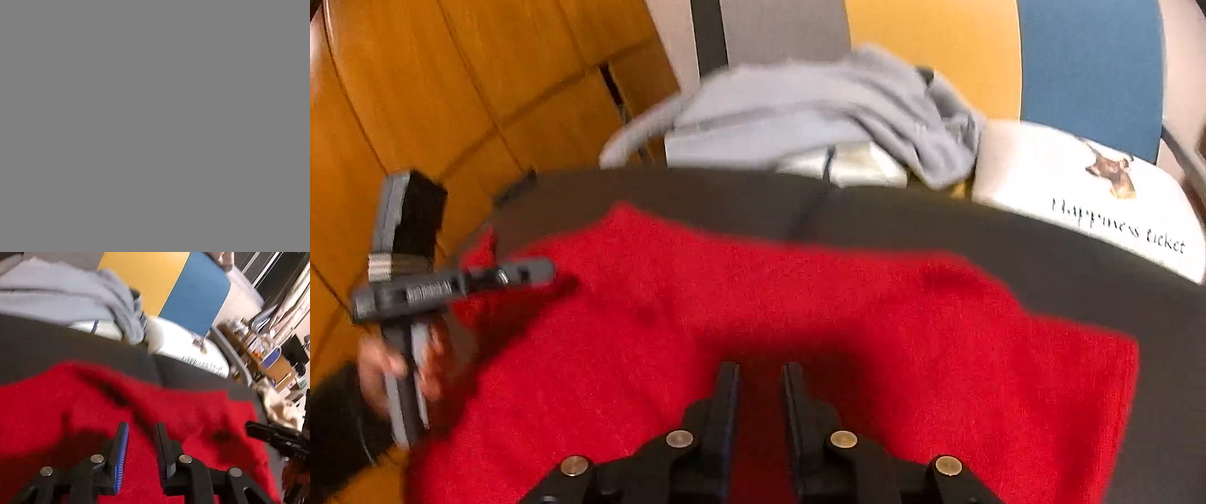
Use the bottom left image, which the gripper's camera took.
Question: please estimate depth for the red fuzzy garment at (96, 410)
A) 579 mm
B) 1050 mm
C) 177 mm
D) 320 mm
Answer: C)

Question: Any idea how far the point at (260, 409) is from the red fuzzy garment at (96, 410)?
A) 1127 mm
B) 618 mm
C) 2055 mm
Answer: B)

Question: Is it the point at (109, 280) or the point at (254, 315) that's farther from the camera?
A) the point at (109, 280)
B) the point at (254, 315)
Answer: B)

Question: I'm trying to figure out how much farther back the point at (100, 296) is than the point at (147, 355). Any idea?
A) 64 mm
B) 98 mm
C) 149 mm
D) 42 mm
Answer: C)

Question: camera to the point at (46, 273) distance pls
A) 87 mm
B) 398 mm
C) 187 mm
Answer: B)

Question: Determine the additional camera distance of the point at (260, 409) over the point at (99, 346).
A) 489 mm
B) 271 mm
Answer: B)

